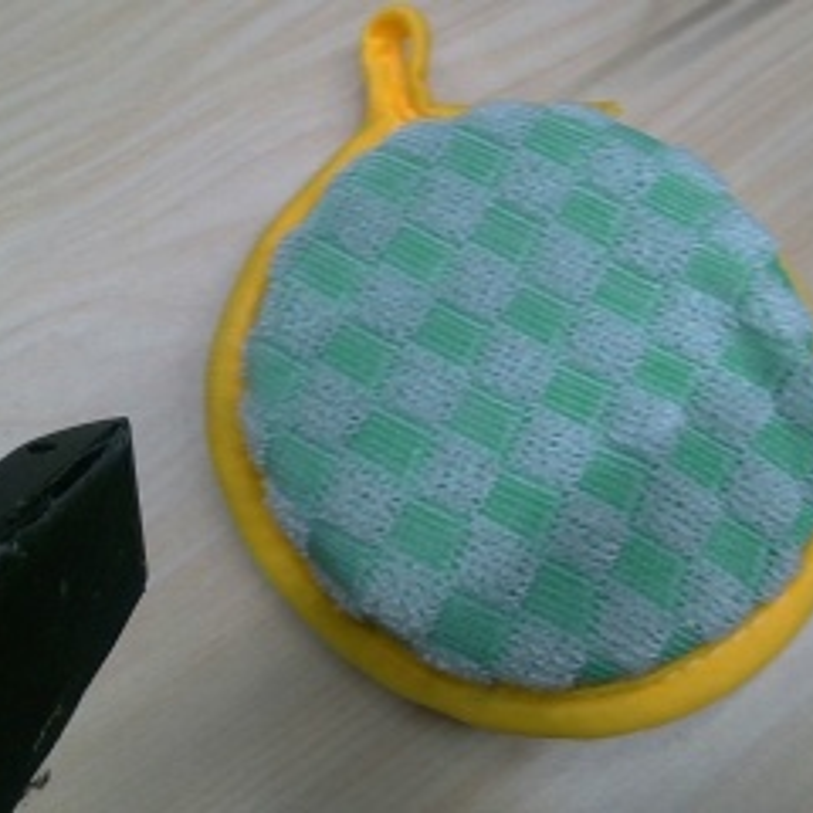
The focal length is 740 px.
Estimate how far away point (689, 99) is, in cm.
17.3
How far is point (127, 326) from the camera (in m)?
0.15
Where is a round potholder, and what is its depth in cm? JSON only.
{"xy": [536, 428], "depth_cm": 12.5}
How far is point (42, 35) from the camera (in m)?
0.17
